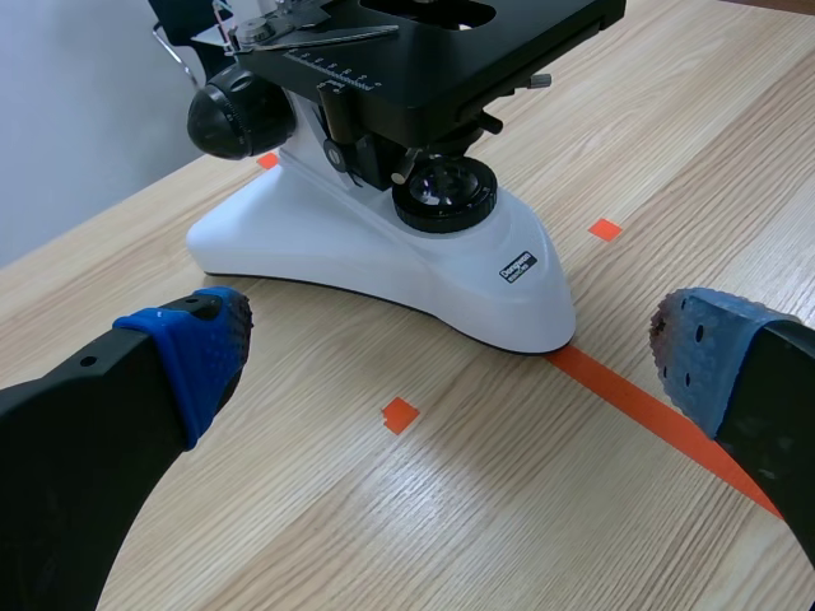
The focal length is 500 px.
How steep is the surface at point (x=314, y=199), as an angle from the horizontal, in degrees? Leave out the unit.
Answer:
14
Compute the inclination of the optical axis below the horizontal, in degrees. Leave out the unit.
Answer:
49
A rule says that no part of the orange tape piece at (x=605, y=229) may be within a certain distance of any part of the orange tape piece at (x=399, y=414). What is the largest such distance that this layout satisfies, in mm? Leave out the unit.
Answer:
197
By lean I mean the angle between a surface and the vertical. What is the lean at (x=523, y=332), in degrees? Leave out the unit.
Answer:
19
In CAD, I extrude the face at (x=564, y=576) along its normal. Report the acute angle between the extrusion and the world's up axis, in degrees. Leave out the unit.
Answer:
0
